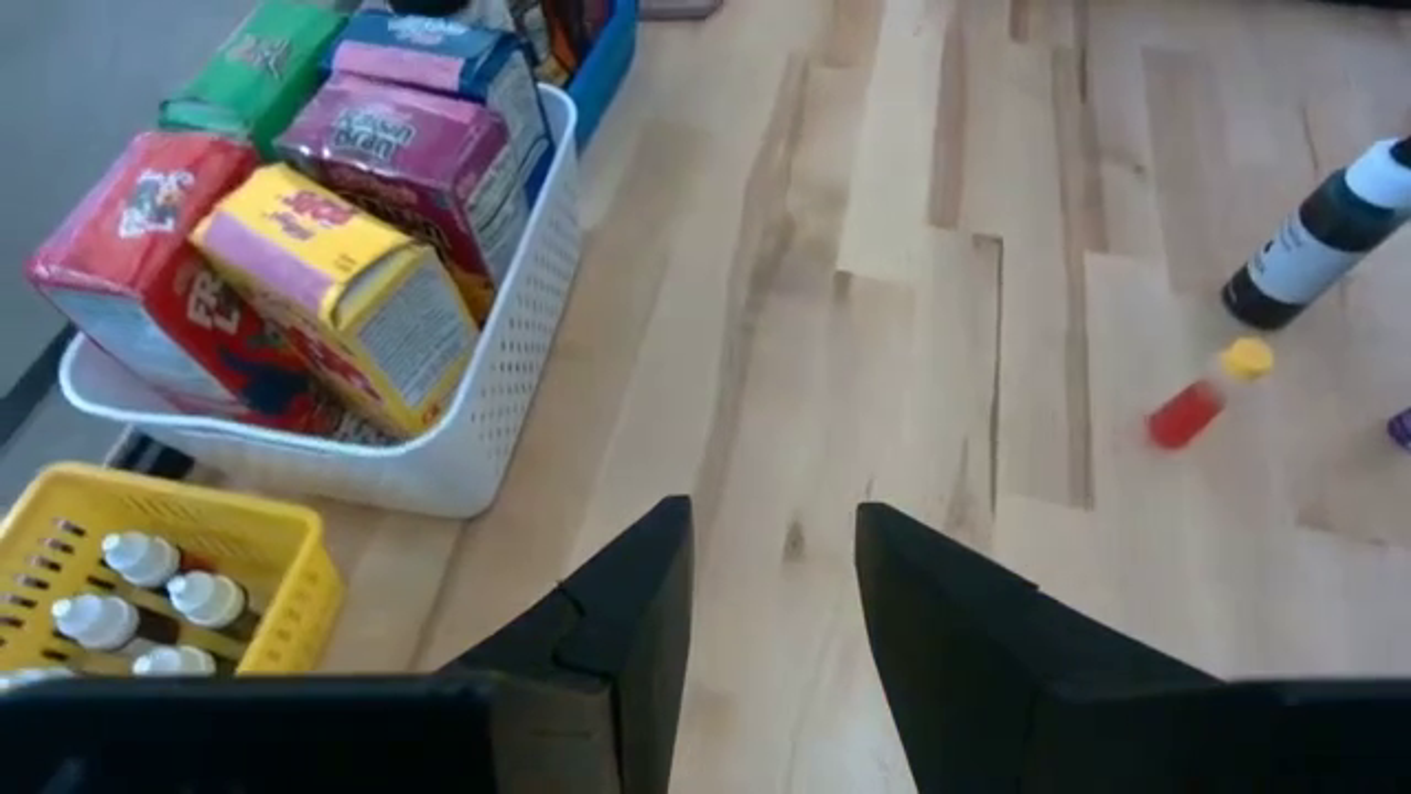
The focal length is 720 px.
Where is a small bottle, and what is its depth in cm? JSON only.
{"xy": [1187, 411], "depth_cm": 31.2}
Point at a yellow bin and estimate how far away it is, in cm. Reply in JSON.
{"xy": [256, 537], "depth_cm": 26.8}
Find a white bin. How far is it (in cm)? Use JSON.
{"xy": [433, 475], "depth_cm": 26.1}
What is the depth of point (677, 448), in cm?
33.0
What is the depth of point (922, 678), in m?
0.081
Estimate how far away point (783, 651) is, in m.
0.284
